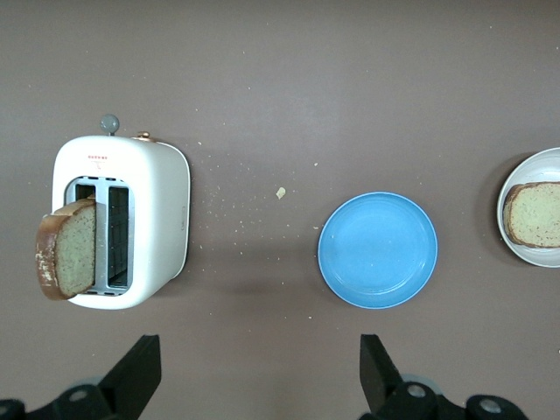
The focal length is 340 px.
Operator: To group a napkin with the toaster, which side of the photo, right or left, should it be placed on?
Robot: left
Operator: Which side edge of the frame is the toaster farthest from: left or right?
Robot: right
Operator: Which side edge, right or left, would the blue plate at pixel (x=378, y=241) leave the frame through if it took the longest horizontal path out?
Robot: left
